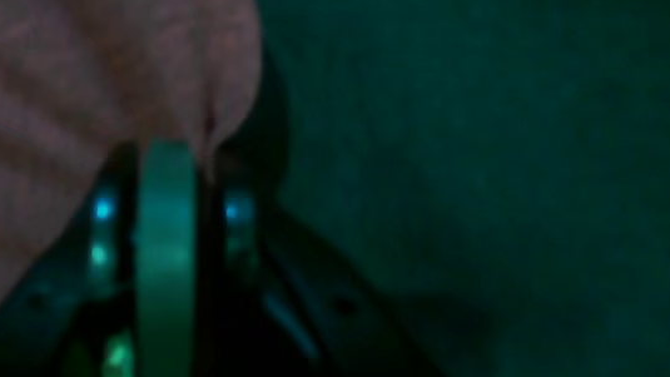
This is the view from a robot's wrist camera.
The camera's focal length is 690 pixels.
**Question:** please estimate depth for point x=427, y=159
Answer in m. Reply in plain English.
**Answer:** It's roughly 0.144 m from the lens.

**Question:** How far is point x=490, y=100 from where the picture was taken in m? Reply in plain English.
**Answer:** That's 0.144 m.

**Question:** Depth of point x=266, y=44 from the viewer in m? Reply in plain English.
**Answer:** 0.141 m, roughly.

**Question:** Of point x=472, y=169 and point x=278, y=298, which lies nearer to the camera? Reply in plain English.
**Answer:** The nearer one is point x=278, y=298.

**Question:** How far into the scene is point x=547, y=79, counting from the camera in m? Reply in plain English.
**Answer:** Depth: 0.145 m.

